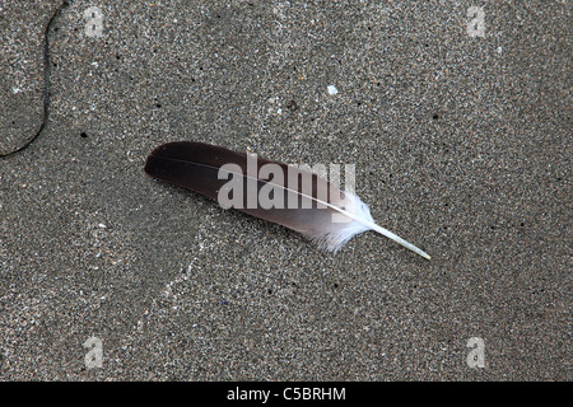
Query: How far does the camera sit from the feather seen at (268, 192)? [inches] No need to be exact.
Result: It's roughly 9 inches from the lens.
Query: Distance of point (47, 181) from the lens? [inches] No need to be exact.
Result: I'd estimate 9 inches.
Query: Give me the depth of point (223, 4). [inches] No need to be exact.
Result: It's 9 inches away.
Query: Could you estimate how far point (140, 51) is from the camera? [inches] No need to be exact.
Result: Point (140, 51) sits about 9 inches away.
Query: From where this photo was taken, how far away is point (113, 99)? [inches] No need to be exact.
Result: I'd say 9 inches.
